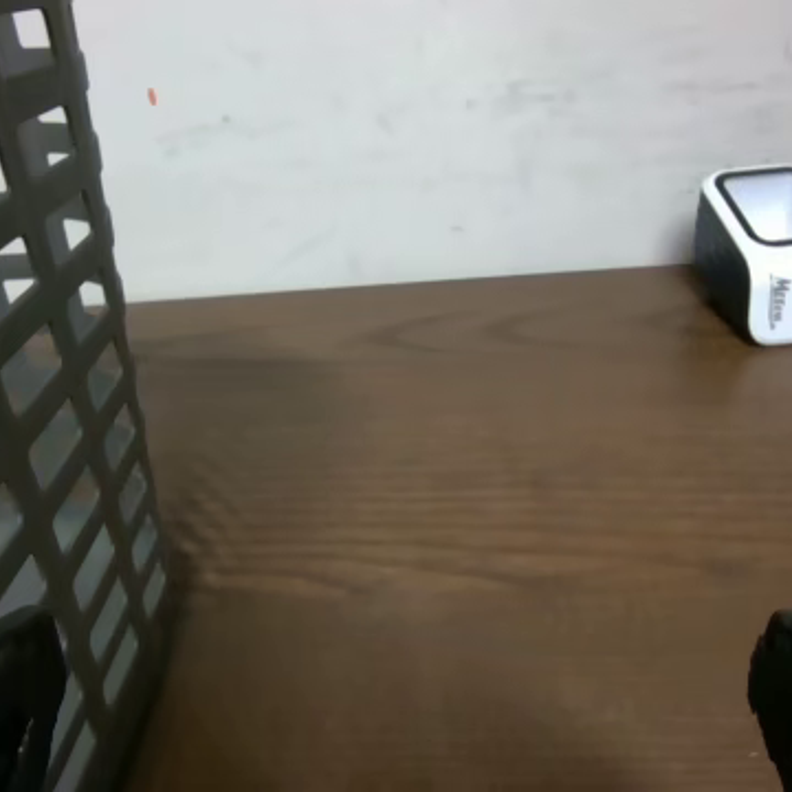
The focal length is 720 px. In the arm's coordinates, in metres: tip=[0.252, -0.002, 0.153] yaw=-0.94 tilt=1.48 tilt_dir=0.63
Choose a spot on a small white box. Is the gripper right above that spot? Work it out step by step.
Small white box: at (784, 251)
Going straight down, the gripper lands: below the picture
Offset right in the picture ≈ 0.233 m
Offset up in the picture ≈ 0.363 m
Picture right, in the arm's axes = (cos(yaw), sin(yaw)) = (cos(-0.94), sin(-0.94)) = (0.590, -0.808)
Picture up, in the arm's axes = (-sin(yaw), cos(yaw)) = (0.808, 0.590)
Move = offset right × picture right + offset up × picture up = 0.233 × (0.590, -0.808) + 0.363 × (0.808, 0.590) = (0.431, 0.026) m
New position = tip + move = (0.252, -0.002) + (0.431, 0.026) = (0.683, 0.024) m
Length of the move = √(0.431² + 0.026²) = 0.432 m
Lined up (within 0.02 m)? 0.432 ≥ 0.02, so no
